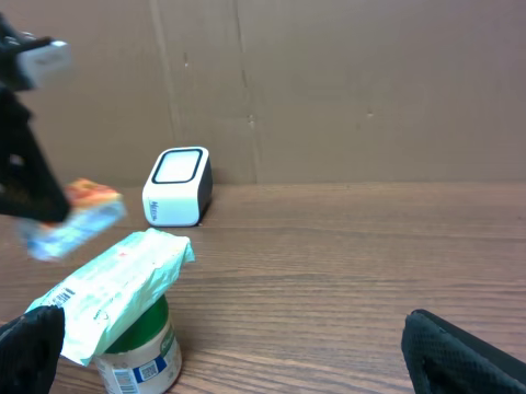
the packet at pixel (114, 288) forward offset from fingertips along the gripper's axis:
12.7 cm.
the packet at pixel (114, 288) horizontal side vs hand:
Left.
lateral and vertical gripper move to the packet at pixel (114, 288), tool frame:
Left: 8.5 cm / down: 9.1 cm.
